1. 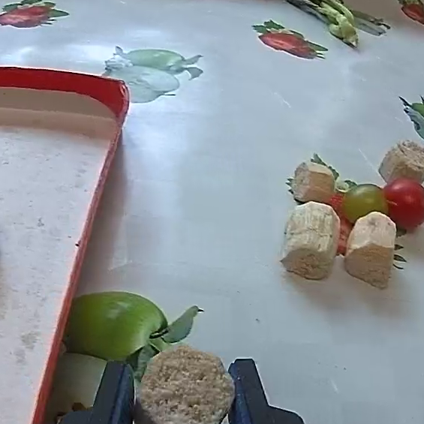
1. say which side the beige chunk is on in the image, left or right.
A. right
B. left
A
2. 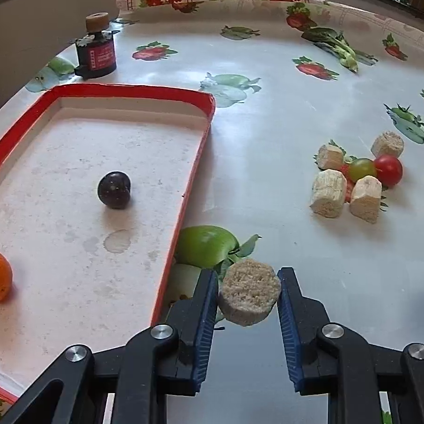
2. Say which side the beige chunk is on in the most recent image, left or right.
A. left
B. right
B
